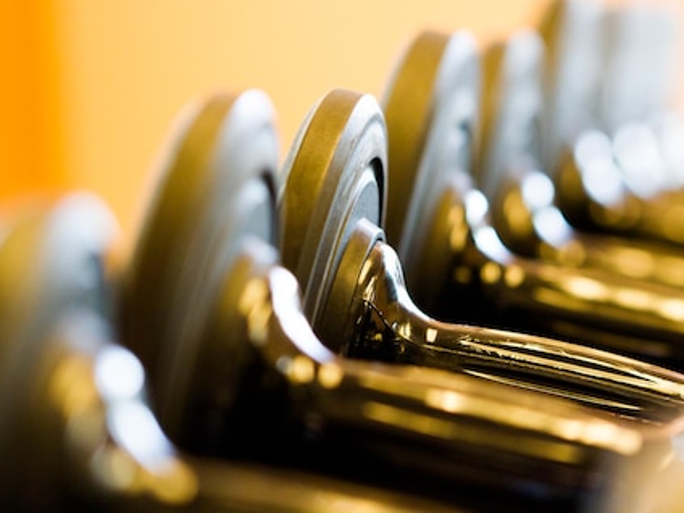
| the silver metal disc at <197, 236> tip-to-tip length (centimeters) | 12.8 |
| 3D dist the silver metal disc at <197, 236> to the chrome dumbbell at <387, 304> (centimeters) | 15.7 |
| closest to lens, the chrome dumbbell at <387, 304> or the silver metal disc at <197, 236> | silver metal disc |
